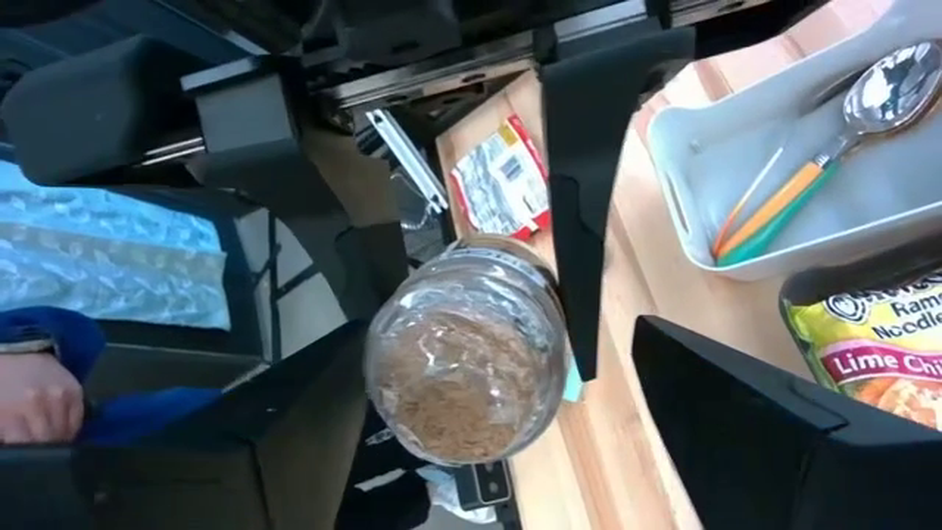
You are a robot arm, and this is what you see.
If a line-scan sensor read this frame column by column starting from the left edge, which would it capture first, the yellow ramen packet at pixel x=872, y=330 or the jar?
Answer: the jar
Which would a vertical shutter slit moving right-to-left across the frame expose last, the jar or the yellow ramen packet at pixel x=872, y=330?
Answer: the jar
If the two objects were slid sideways until they lined up along the camera's line of sight, which would be blocked from view, the jar or the yellow ramen packet at pixel x=872, y=330?
Answer: the yellow ramen packet
